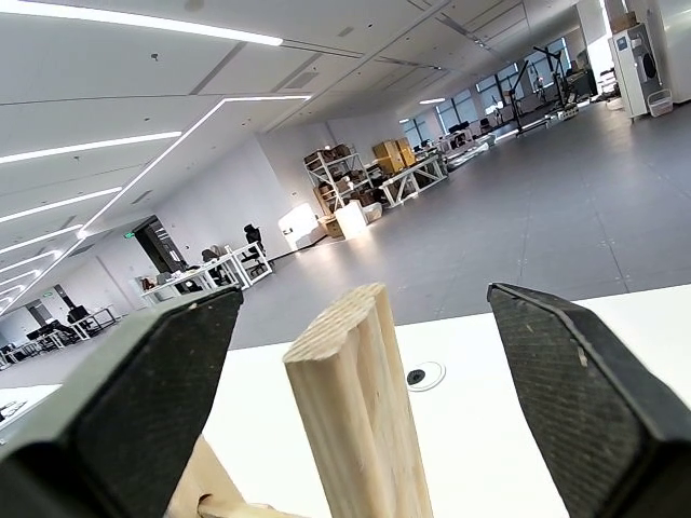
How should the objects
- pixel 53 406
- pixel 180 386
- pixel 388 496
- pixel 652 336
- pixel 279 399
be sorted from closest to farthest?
pixel 53 406 < pixel 180 386 < pixel 388 496 < pixel 652 336 < pixel 279 399

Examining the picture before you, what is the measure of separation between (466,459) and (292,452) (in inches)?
8.83

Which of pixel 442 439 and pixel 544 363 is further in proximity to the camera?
pixel 442 439

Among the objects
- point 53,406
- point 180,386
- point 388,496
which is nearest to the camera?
point 53,406

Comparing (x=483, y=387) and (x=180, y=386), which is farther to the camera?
(x=483, y=387)

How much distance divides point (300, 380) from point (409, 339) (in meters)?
0.473

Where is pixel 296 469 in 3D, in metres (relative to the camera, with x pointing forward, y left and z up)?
(0.386, 0.074, -0.229)

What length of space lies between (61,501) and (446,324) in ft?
1.675

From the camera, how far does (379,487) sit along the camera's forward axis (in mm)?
90

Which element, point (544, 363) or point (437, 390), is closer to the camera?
point (544, 363)

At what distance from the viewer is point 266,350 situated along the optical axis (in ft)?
2.529

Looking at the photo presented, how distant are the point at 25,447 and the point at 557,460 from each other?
9.3 centimetres

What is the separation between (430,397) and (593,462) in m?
0.355

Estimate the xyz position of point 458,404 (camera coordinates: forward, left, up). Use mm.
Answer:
(365, -110, -144)

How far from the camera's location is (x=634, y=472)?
49mm

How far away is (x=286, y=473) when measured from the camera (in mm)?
390

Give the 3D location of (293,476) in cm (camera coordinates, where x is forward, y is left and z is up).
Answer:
(37.9, 7.7, -23.3)

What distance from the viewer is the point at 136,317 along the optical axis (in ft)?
0.227

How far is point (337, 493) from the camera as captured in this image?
88 millimetres

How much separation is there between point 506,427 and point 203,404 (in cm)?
31.4

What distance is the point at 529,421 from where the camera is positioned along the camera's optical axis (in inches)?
3.27

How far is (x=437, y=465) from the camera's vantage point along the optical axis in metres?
0.308

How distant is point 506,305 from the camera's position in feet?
0.294
